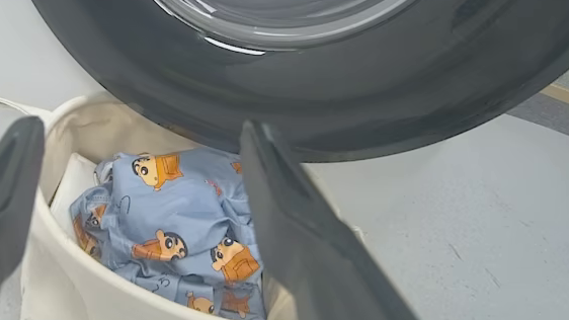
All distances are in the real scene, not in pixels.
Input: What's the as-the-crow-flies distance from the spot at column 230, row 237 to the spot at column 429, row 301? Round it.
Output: Around 43 centimeters.
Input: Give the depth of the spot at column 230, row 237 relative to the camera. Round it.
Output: It's about 48 centimeters away.
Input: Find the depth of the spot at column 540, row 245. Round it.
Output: Around 102 centimeters.
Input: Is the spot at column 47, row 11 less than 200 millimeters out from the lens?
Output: nope
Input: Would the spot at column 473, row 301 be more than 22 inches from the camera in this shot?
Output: yep
